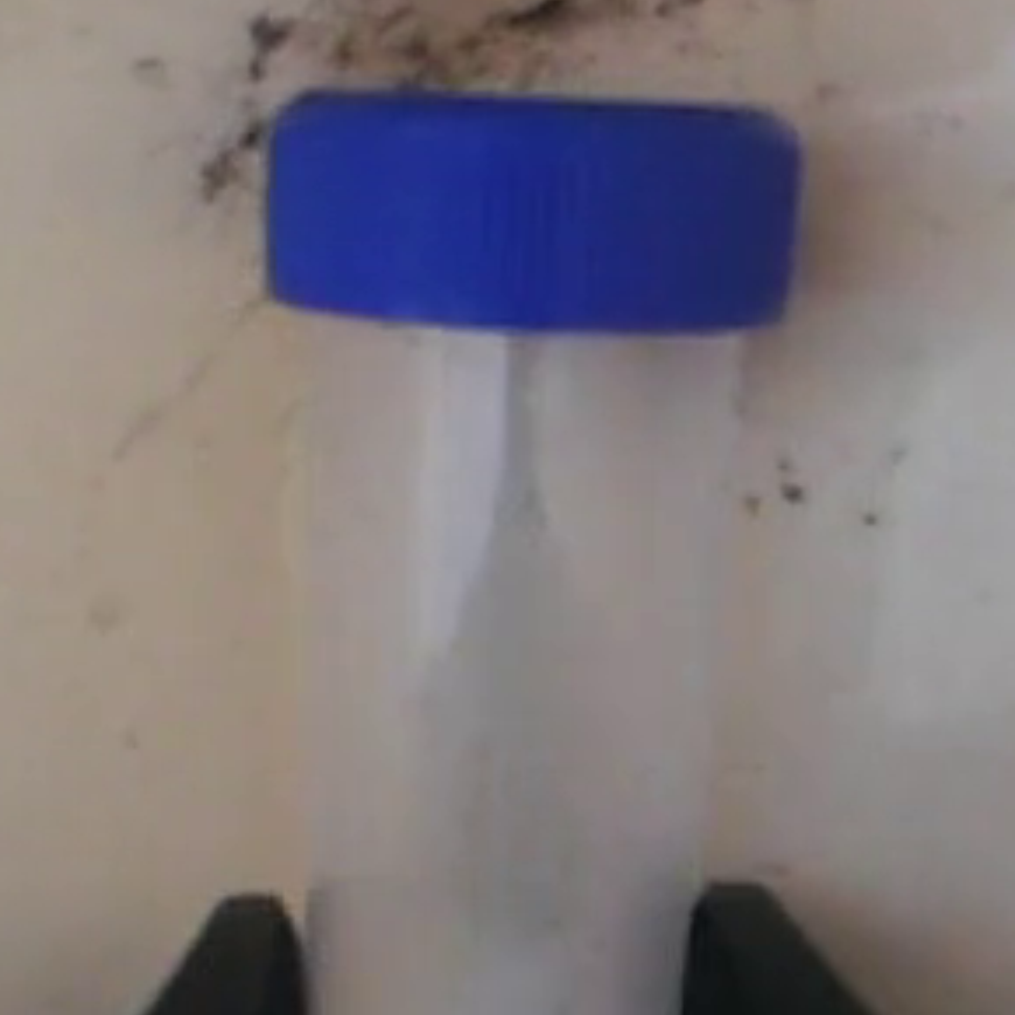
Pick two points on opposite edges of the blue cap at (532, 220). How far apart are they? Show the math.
Actual size ≈ 1.2 cm
Edge pixels: (528, 331), (537, 100)
Size in pixels = sqrt((537 - 528)^2 + (331 - 100)^2) = 231 px
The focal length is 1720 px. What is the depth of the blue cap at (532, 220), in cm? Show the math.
Depth = focal length * actual size / size in pixels = 1720 * 1.2 / 231 = 8.9 cm
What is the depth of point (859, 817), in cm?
11.1
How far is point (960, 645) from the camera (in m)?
0.11
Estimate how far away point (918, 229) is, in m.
0.10
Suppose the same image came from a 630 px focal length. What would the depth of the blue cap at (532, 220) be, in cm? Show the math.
Depth = focal length * actual size / size in pixels = 630 * 1.2 / 231 = 3.3 cm
